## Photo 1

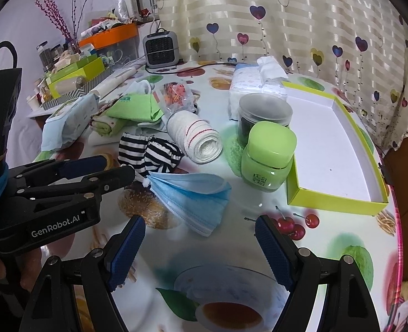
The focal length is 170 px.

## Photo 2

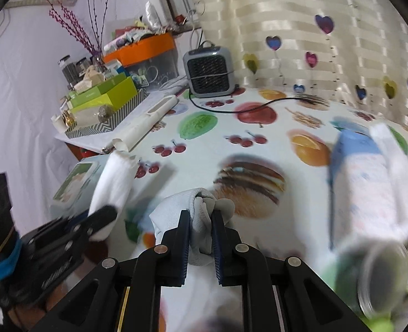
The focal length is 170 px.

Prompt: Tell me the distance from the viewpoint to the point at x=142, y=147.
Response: about 329 mm

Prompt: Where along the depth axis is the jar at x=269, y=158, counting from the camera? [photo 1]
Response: about 145 mm

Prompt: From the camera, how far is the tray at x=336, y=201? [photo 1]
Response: about 140 mm

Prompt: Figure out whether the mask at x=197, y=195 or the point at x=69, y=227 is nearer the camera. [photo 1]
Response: the point at x=69, y=227

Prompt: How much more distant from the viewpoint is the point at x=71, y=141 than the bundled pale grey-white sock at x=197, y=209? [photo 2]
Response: about 402 mm

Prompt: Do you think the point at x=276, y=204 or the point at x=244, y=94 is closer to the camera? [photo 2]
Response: the point at x=276, y=204

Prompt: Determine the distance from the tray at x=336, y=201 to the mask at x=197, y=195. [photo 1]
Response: about 150 mm

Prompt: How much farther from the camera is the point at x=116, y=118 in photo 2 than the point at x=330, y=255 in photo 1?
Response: 327 mm

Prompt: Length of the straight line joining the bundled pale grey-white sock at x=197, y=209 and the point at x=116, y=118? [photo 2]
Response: about 456 mm

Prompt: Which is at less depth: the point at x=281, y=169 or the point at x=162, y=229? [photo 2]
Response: the point at x=162, y=229

